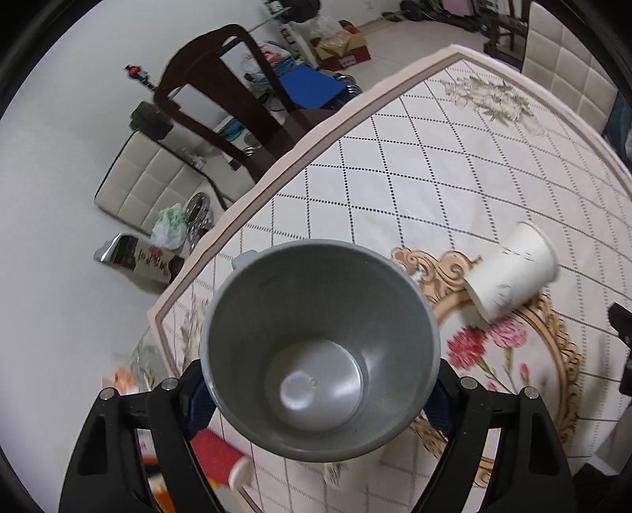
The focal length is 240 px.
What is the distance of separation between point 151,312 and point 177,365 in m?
0.14

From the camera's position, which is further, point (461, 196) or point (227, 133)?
point (227, 133)

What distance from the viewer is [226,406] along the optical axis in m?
0.07

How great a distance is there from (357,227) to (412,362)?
0.21 metres

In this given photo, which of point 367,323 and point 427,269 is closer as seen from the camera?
point 367,323

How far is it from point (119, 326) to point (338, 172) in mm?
755

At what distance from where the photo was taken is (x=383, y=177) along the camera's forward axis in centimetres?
28.6

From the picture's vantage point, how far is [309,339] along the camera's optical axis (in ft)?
0.42

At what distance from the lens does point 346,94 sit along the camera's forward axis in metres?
1.15

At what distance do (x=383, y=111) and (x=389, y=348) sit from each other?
35.3 cm

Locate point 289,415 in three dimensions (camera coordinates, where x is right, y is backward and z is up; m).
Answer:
(-0.014, -0.105, -0.074)

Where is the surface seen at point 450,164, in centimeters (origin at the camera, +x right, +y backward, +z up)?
(16.7, -25.4, 13.0)

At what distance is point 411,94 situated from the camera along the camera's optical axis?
298mm

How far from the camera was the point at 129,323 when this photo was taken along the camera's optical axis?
59.6 cm

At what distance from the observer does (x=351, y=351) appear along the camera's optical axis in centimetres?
12.2

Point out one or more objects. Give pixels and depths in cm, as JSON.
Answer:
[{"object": "grey ribbed cup", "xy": [320, 347], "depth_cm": 12.7}, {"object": "dark wooden chair", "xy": [221, 95], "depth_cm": 64.2}]

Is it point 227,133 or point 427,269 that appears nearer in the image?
point 427,269

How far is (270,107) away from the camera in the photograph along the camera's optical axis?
137.2cm
